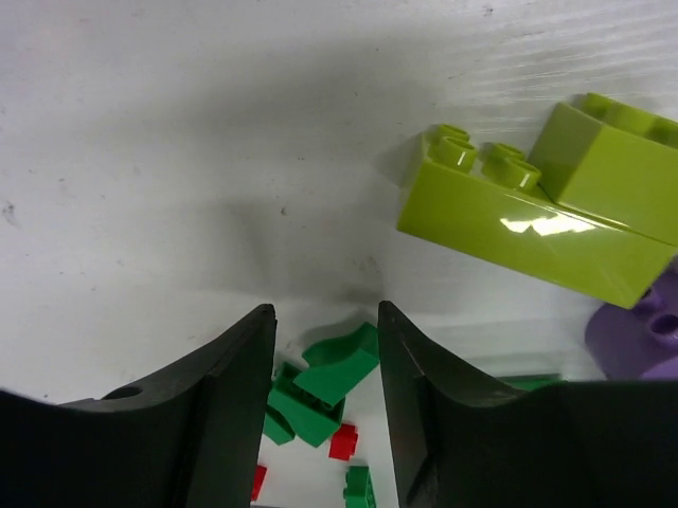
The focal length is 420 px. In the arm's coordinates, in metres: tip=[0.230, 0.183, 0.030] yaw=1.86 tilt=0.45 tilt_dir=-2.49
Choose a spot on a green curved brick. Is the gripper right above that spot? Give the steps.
Green curved brick: pixel (342, 360)
Going straight down, the gripper lands at: (330, 299)
Gap right in the image ≈ 0.007 m
Gap up in the image ≈ -0.016 m
Image right, in the arm's axes = (cos(yaw), sin(yaw)) = (cos(1.86), sin(1.86)) = (-0.285, 0.958)
Image up, in the arm's axes = (-sin(yaw), cos(yaw)) = (-0.958, -0.285)
Move = gap right × image right + gap up × image up = 0.007 × (-0.285, 0.958) + (-0.016) × (-0.958, -0.285) = (0.013, 0.011) m
Target = tip + move = (0.230, 0.183) + (0.013, 0.011) = (0.243, 0.194) m
Length of the move = √(0.013² + 0.011²) = 0.017 m
Lined up (within 0.02 m)? 0.017 < 0.02, so yes
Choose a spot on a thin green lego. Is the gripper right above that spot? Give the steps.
Thin green lego: pixel (604, 152)
Going straight down, the gripper lands at: (330, 299)
Gap right in the image ≈ 0.067 m
Gap up in the image ≈ 0.064 m
Image right, in the arm's axes = (cos(yaw), sin(yaw)) = (cos(1.86), sin(1.86)) = (-0.285, 0.958)
Image up, in the arm's axes = (-sin(yaw), cos(yaw)) = (-0.958, -0.285)
Move = gap right × image right + gap up × image up = 0.067 × (-0.285, 0.958) + 0.064 × (-0.958, -0.285) = (-0.080, 0.046) m
Target = tip + move = (0.230, 0.183) + (-0.080, 0.046) = (0.150, 0.229) m
Length of the move = √((-0.080)² + 0.046²) = 0.092 m
Lined up (within 0.02 m)? 0.092 ≥ 0.02, so no
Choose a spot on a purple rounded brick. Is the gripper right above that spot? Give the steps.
Purple rounded brick: pixel (631, 343)
Going straight down, the gripper lands at: (330, 299)
Gap right in the image ≈ 0.094 m
Gap up in the image ≈ 0.005 m, after correcting for the viewing angle (in raw pixels, the point is below the landing spot)
Image right, in the arm's axes = (cos(yaw), sin(yaw)) = (cos(1.86), sin(1.86)) = (-0.285, 0.958)
Image up, in the arm's axes = (-sin(yaw), cos(yaw)) = (-0.958, -0.285)
Move = gap right × image right + gap up × image up = 0.094 × (-0.285, 0.958) + 0.005 × (-0.958, -0.285) = (-0.032, 0.089) m
Target = tip + move = (0.230, 0.183) + (-0.032, 0.089) = (0.198, 0.272) m
Length of the move = √((-0.032)² + 0.089²) = 0.095 m
Lined up (within 0.02 m)? 0.095 ≥ 0.02, so no
